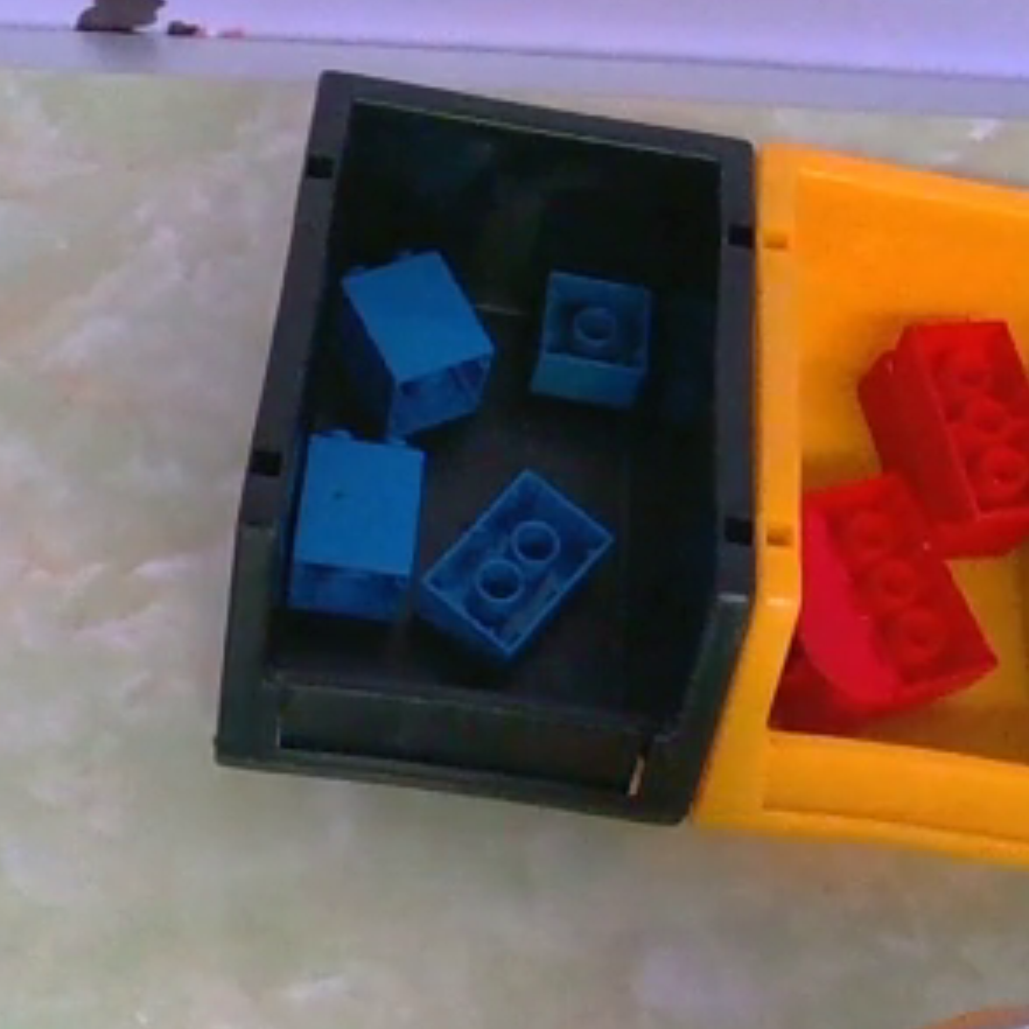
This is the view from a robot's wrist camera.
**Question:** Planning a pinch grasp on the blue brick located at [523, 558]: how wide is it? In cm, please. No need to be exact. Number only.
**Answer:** 3

